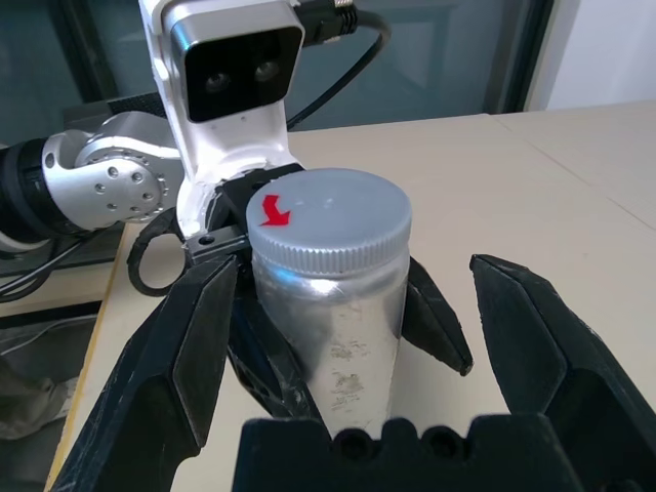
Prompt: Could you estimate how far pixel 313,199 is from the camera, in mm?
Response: It's roughly 126 millimetres from the lens.

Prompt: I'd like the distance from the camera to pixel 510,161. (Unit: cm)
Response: It's about 59 centimetres away.

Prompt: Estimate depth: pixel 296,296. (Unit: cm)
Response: It's 12 centimetres away.

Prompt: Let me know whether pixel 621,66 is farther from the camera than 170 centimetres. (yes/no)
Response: no

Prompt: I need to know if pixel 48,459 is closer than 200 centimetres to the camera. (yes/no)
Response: yes

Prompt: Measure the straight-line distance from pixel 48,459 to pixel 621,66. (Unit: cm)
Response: I'd say 196 centimetres.

